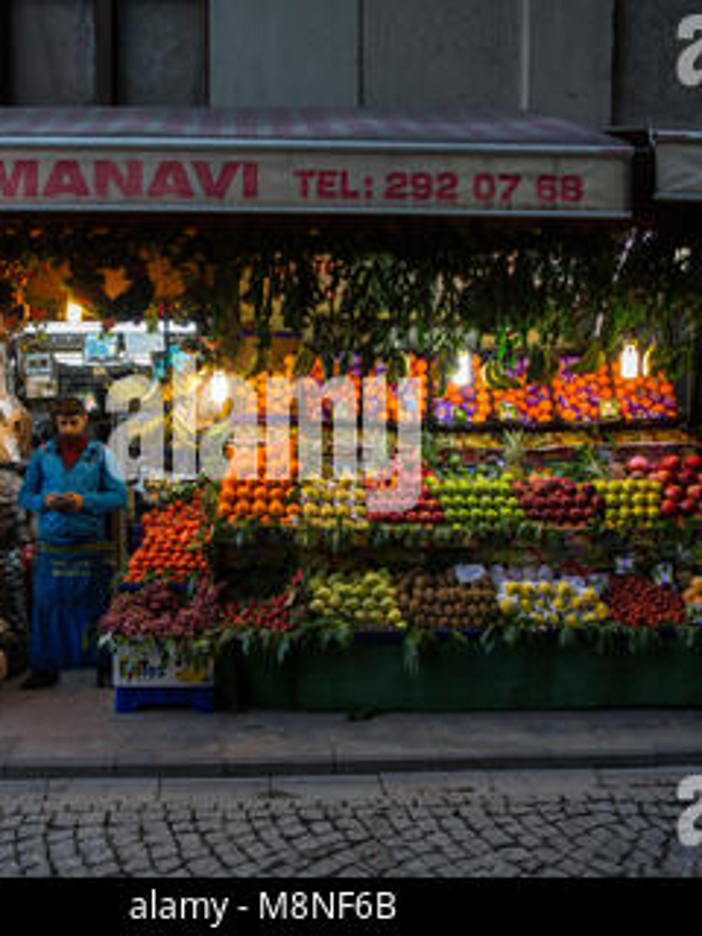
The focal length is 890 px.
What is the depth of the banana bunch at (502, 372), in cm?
821.9
